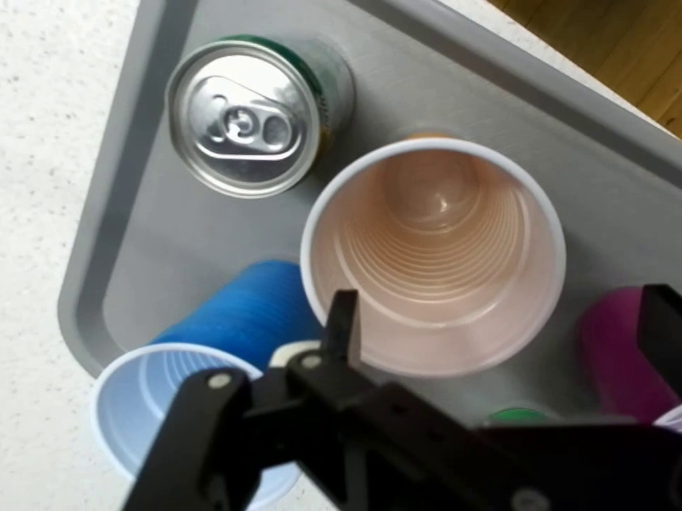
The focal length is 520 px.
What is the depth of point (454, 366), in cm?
20.7
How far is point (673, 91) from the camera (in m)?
1.086
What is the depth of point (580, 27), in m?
1.044
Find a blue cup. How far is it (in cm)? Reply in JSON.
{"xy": [256, 316], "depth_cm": 24.1}
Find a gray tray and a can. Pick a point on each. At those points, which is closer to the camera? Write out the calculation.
Gray tray: pixel (670, 222), depth ≈ 29.6 cm
Can: pixel (259, 89), depth ≈ 17.6 cm
Compare the depths: 17.6 < 29.6
Answer: can
